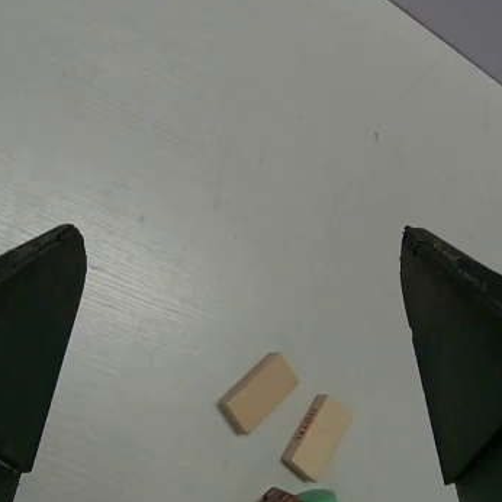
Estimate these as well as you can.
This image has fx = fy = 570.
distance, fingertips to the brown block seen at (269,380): 32.2cm
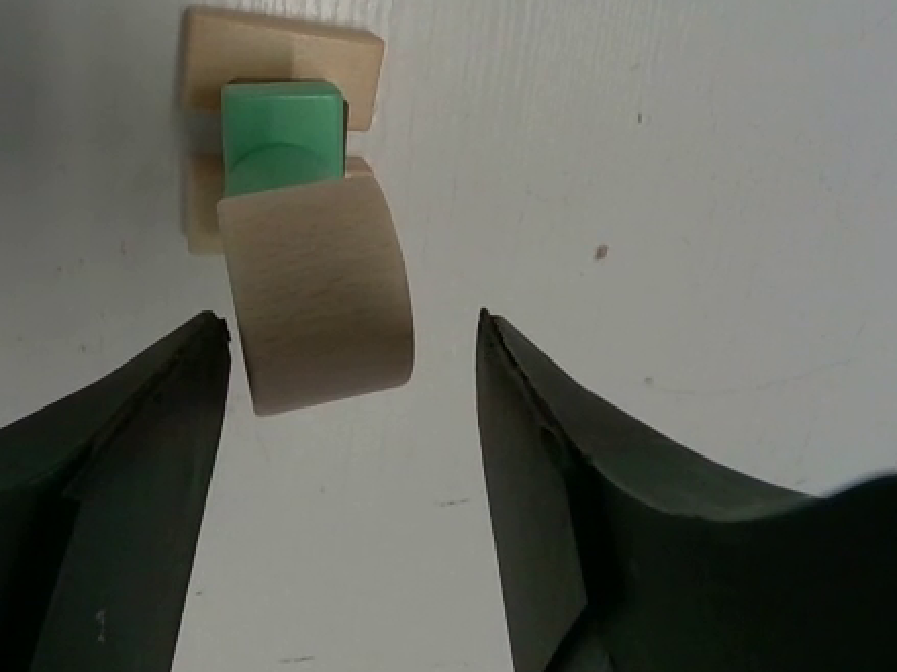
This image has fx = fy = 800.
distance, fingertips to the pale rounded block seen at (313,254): 2.0cm
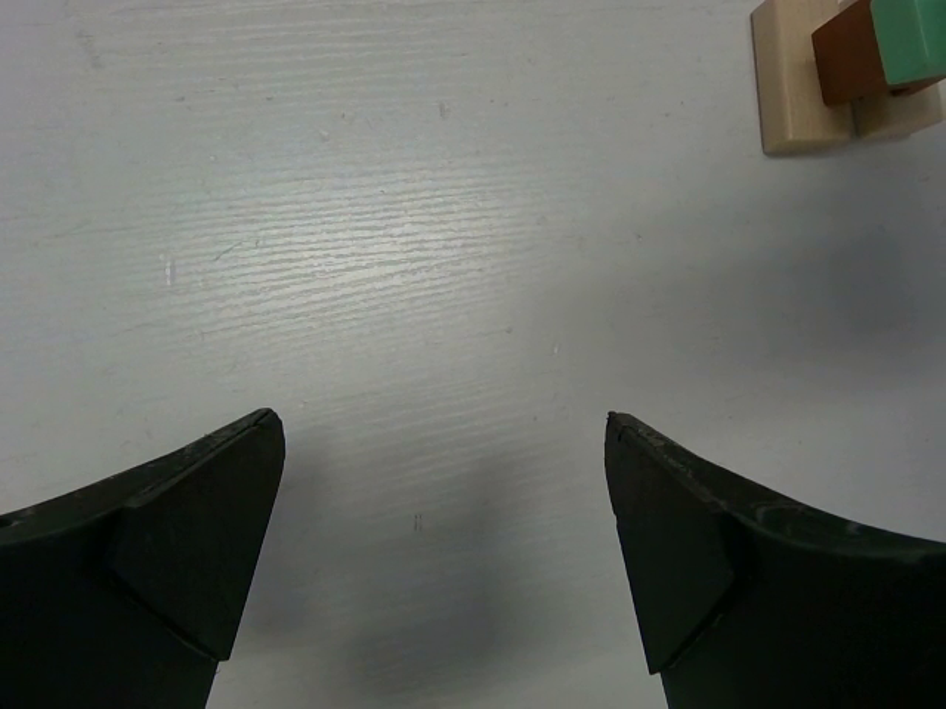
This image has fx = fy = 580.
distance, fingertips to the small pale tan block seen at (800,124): 19.5cm
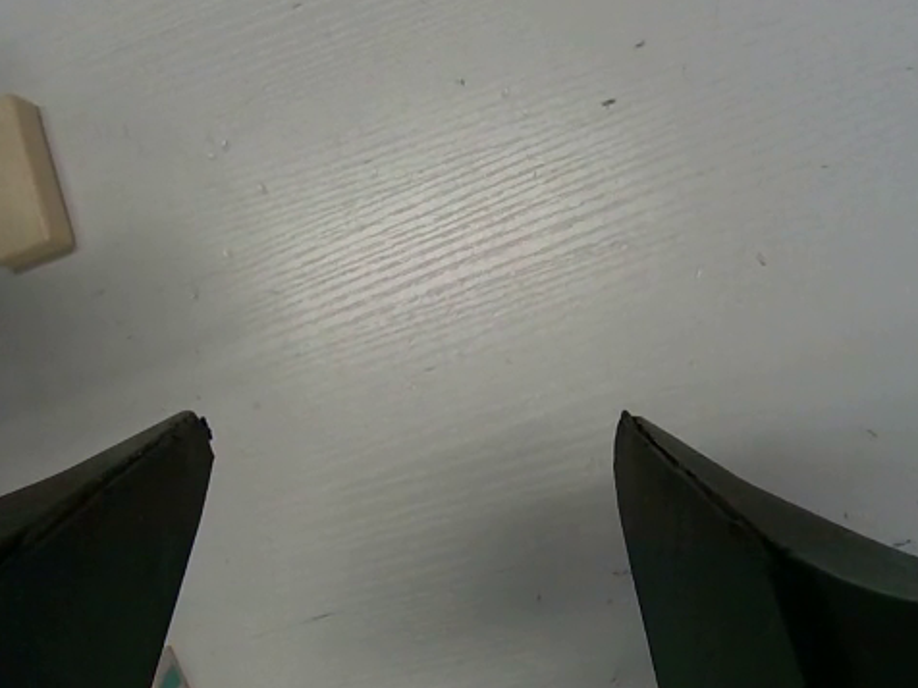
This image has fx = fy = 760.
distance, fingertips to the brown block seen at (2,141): 22.8cm
